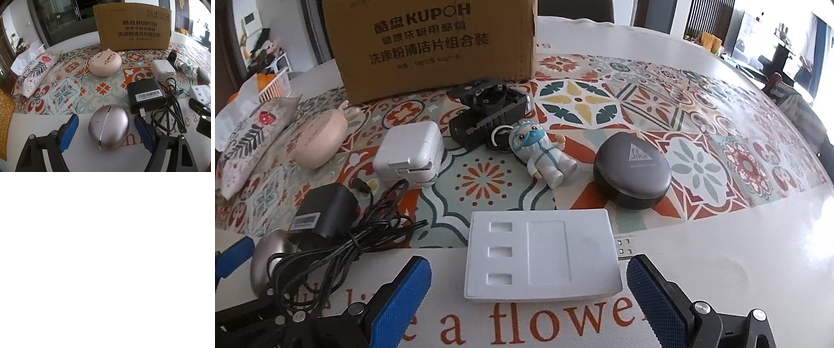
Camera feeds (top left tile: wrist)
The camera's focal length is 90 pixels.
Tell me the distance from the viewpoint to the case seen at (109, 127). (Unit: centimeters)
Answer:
9 cm
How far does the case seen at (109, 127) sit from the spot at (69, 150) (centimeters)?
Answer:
8 cm
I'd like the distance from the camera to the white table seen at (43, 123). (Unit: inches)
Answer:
5 in
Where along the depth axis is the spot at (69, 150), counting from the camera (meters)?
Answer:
0.10 m
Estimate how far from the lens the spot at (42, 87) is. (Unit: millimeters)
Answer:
214 mm
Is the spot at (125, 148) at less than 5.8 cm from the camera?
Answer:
no
